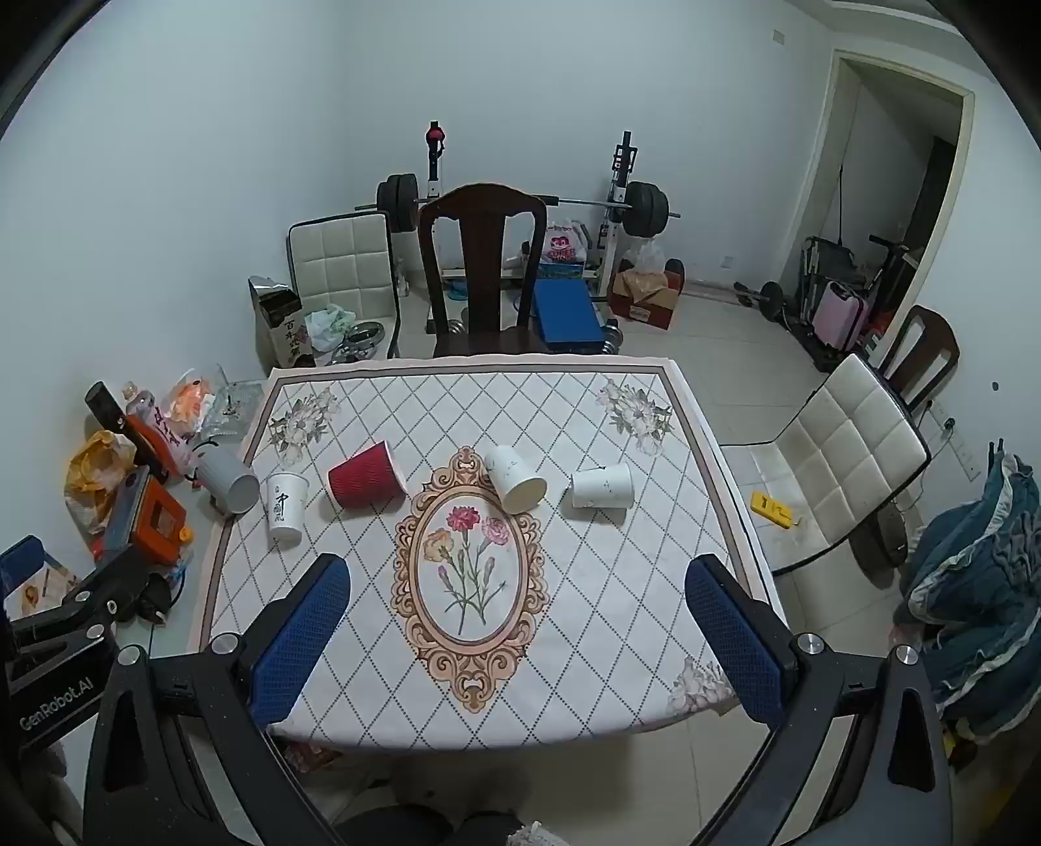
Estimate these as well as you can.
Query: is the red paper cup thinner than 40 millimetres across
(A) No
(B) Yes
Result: A
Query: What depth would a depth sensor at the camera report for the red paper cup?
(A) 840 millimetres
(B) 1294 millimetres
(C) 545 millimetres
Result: C
